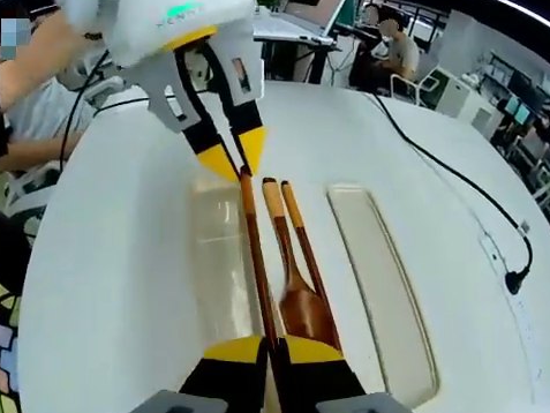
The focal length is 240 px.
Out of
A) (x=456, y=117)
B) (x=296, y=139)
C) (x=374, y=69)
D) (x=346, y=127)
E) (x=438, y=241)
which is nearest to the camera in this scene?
(x=438, y=241)

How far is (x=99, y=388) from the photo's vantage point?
0.343 feet

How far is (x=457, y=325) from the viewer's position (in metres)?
0.176

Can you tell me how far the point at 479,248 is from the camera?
25.3 cm

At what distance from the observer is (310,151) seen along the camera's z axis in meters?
0.317

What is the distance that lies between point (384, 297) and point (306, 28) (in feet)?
1.767

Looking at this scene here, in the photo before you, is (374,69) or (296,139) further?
(374,69)

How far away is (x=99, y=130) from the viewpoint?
0.302 m

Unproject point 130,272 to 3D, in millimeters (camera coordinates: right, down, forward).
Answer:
(-121, 53, 173)

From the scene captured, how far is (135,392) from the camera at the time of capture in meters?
0.111

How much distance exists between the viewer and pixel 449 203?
0.303 meters

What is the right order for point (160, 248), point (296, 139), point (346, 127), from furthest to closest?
point (346, 127), point (296, 139), point (160, 248)

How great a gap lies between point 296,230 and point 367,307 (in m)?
0.095

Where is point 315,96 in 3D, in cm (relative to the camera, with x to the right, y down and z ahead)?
(8.1, -22.6, 45.8)

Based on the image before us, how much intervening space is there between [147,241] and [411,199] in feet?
1.028

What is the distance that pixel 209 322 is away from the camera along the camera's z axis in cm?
15.9

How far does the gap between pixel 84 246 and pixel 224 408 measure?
0.214 meters

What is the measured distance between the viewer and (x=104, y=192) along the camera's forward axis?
8.84 inches

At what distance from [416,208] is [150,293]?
12.31 inches

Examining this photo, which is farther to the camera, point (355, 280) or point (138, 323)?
point (355, 280)

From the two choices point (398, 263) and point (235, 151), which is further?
point (235, 151)

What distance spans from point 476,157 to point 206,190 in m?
0.655

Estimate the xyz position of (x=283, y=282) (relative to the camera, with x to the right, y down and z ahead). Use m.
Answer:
(0.007, 0.061, 0.191)
